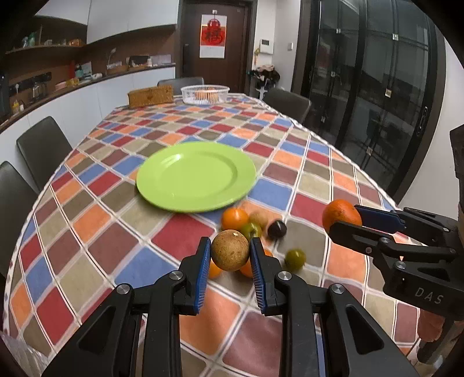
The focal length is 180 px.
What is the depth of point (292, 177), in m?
0.355
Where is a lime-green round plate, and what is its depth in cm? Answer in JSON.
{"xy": [195, 176], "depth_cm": 32.8}
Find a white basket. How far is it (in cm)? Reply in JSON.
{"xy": [194, 94], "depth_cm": 75.3}
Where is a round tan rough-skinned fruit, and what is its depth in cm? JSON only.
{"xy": [229, 246], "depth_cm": 10.8}
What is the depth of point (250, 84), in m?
2.049
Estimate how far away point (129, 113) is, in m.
0.716
